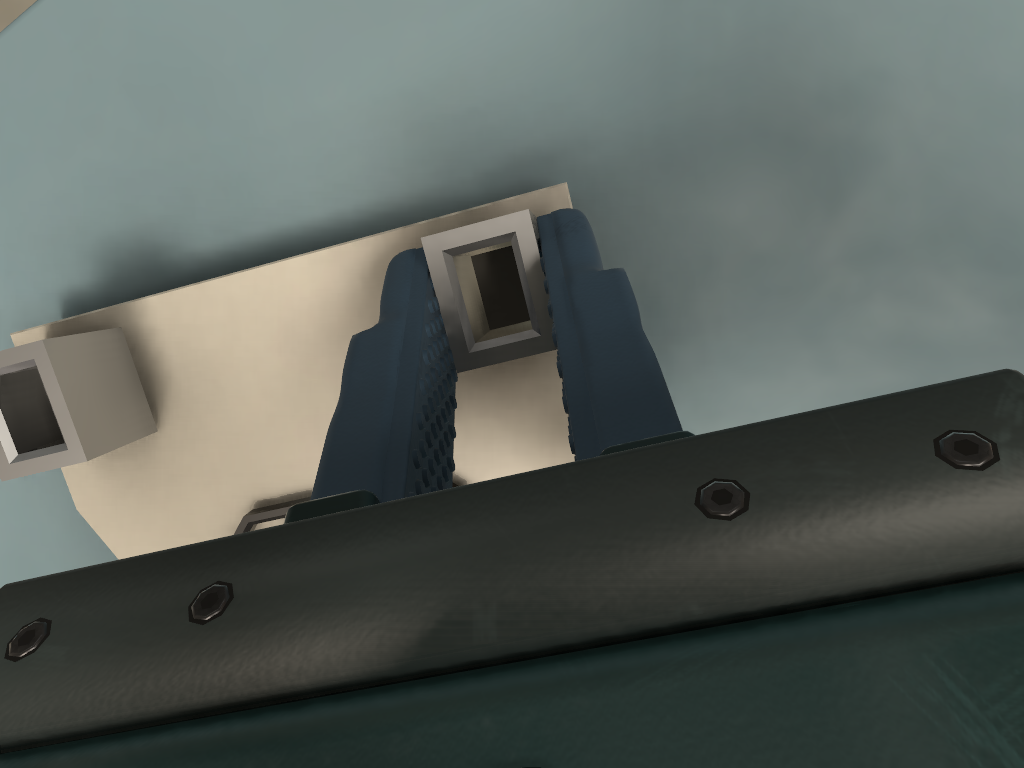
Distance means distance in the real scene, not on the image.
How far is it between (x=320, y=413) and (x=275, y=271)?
0.037m

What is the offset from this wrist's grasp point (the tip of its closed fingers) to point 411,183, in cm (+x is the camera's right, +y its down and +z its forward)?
(-2.3, -2.7, 2.5)

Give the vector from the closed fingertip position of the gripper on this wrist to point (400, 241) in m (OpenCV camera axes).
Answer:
(-0.023, -0.008, 0.010)

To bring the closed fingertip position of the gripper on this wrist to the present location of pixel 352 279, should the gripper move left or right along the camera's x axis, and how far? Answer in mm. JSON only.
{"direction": "left", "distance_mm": 35}

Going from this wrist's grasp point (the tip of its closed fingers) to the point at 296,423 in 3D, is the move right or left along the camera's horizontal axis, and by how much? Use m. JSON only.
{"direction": "left", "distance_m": 0.052}

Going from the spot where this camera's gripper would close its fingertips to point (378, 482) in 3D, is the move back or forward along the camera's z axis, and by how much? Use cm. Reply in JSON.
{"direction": "back", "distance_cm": 5.9}

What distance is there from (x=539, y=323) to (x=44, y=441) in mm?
124

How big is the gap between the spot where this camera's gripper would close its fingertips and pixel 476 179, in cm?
3.6

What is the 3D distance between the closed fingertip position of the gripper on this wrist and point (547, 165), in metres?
0.039

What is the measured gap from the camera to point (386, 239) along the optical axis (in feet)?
0.526

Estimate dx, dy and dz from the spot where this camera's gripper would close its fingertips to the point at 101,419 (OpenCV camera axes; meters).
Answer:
(-0.093, 0.035, 0.007)

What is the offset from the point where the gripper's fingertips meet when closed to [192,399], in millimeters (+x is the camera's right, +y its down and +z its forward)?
(-79, 30, 23)

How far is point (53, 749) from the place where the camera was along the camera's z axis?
59 mm

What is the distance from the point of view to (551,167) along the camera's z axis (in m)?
0.171

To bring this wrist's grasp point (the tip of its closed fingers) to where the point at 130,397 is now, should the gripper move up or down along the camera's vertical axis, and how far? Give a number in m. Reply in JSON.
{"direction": "down", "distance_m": 0.030}

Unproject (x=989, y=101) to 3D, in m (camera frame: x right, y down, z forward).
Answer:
(0.114, -0.067, 0.159)

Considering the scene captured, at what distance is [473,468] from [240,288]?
0.074 m

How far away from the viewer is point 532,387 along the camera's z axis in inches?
6.46

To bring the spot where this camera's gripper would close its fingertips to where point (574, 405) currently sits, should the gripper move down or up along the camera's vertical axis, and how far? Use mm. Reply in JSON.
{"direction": "down", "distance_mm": 29}

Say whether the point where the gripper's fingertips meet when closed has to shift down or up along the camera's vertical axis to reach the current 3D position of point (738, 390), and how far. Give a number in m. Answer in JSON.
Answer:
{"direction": "down", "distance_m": 0.028}
